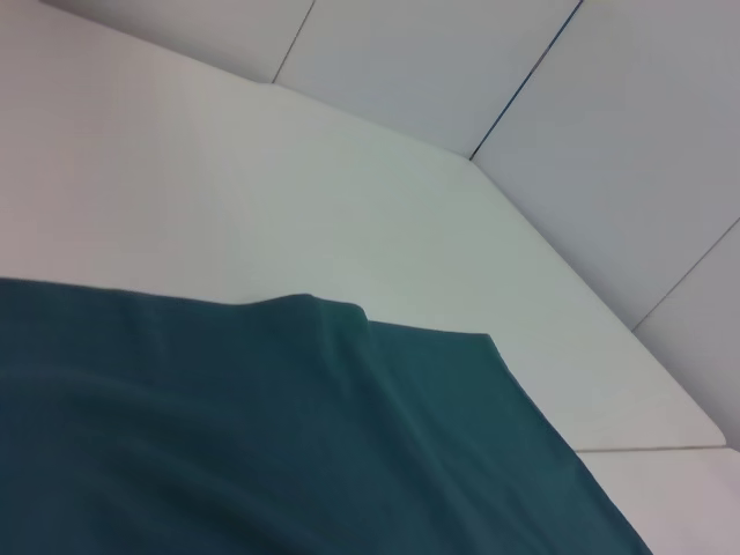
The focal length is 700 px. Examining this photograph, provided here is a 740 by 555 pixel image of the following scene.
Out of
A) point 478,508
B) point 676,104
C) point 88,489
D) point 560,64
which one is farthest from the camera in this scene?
point 560,64

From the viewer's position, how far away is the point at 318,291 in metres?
0.560

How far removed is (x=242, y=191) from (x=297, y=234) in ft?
0.208

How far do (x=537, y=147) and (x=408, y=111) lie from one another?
8.13 inches

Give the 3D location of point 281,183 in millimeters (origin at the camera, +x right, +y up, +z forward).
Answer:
(-79, 97, 688)

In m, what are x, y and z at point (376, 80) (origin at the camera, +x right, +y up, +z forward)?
(0.019, 0.278, 0.969)

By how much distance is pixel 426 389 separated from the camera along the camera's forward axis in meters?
0.531

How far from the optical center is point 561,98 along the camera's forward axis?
1050 millimetres

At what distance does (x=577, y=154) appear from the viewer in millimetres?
1021

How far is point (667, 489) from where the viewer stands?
621mm

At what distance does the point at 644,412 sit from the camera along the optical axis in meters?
0.730

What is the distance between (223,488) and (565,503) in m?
0.274

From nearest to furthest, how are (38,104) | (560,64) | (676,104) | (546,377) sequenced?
(38,104)
(546,377)
(676,104)
(560,64)

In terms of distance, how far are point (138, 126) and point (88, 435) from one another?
0.357 m

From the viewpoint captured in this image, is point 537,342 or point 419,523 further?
point 537,342

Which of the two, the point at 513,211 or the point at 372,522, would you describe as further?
the point at 513,211

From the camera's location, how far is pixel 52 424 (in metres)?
0.331

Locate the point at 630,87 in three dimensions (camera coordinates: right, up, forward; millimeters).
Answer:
(365, 267, 969)

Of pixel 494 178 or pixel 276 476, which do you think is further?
pixel 494 178

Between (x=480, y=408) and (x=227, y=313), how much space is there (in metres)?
0.215

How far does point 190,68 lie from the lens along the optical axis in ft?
2.615

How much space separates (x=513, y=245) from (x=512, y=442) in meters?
0.435

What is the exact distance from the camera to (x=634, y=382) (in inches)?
30.75
